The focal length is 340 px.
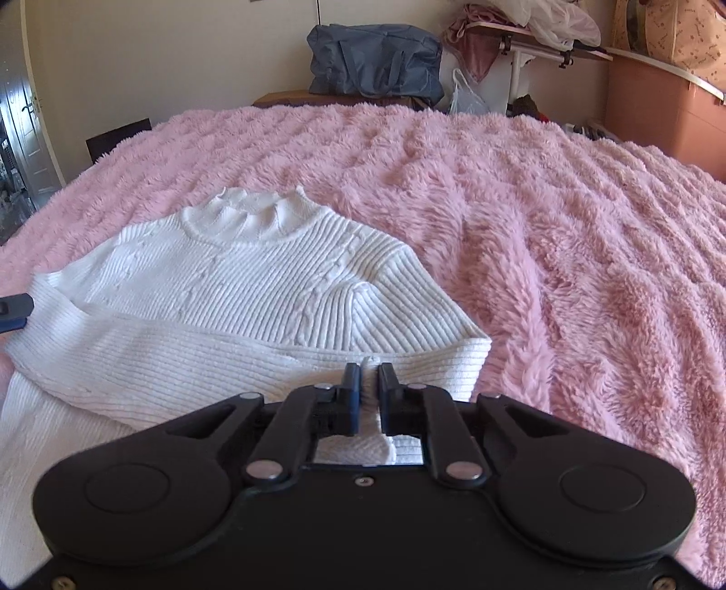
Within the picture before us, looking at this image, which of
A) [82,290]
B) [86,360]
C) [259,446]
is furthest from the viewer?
[82,290]

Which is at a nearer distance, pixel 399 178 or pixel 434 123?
pixel 399 178

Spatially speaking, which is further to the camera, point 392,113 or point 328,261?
point 392,113

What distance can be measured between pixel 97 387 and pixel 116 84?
2.250 meters

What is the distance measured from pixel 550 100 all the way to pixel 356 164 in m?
1.247

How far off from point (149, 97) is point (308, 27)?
1.029m

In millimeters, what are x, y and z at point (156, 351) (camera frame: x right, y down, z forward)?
(-136, 37, 188)

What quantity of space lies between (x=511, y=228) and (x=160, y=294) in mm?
299

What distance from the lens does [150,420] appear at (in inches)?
5.77

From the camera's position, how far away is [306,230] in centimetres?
28.9

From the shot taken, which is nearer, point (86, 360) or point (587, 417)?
point (587, 417)

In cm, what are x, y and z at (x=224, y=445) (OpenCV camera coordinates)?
(-3.0, 3.2, 6.2)

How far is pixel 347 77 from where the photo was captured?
1083 millimetres

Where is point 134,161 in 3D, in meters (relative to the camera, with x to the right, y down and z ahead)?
(-0.414, -0.239, 0.472)

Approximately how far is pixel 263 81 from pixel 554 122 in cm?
134.7

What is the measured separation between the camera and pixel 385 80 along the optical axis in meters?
1.079

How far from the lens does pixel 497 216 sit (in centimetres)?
28.5

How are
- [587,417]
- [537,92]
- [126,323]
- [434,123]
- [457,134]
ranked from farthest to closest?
[537,92] → [434,123] → [457,134] → [126,323] → [587,417]

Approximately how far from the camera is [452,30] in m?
0.985

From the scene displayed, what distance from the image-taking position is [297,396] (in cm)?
8.9

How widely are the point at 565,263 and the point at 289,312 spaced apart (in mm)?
223

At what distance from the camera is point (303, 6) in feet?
3.549

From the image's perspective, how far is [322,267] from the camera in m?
0.251
